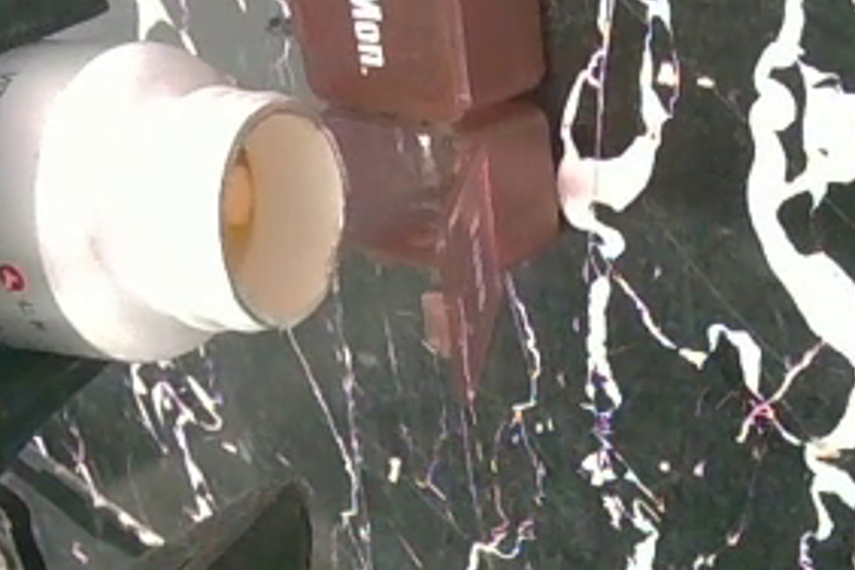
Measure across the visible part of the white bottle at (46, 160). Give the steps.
Actual size ~ 4.5 cm
Opposite edges: (40, 347), (50, 44)
Apparent size = sqrt((50 - 40)**2 + (347 - 44)**2) = 303 px
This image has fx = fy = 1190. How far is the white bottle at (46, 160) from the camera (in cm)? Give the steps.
Depth = focal length * actual size / apparent size = 1190 * 4.5 / 303 = 17.7 cm
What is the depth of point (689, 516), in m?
0.22
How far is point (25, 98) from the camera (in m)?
0.17
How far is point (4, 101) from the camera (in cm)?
17.0
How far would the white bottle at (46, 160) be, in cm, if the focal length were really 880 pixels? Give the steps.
Depth = focal length * actual size / apparent size = 880 * 4.5 / 303 = 13.1 cm
